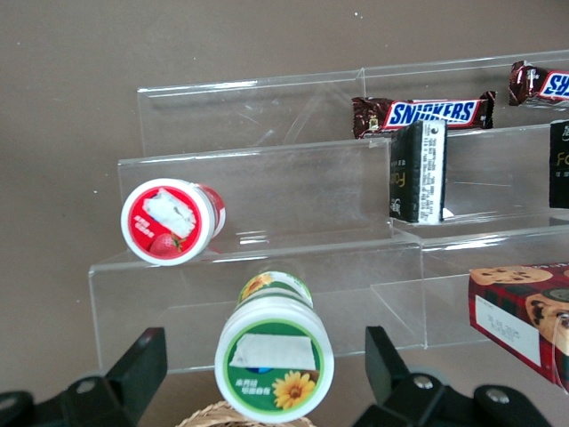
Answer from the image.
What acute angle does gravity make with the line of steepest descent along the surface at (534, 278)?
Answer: 2°
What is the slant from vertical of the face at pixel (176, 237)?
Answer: 88°
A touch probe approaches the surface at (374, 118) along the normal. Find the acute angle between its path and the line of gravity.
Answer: 21°
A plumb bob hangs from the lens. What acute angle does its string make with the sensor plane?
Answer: 87°
